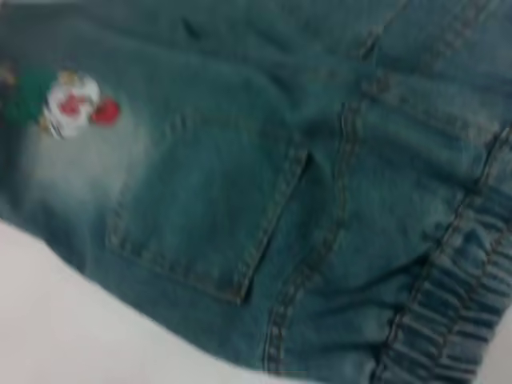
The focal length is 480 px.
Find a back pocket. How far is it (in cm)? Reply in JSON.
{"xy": [196, 216], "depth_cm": 34.0}
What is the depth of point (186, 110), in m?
0.377
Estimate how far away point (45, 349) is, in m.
0.357
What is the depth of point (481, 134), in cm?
27.6
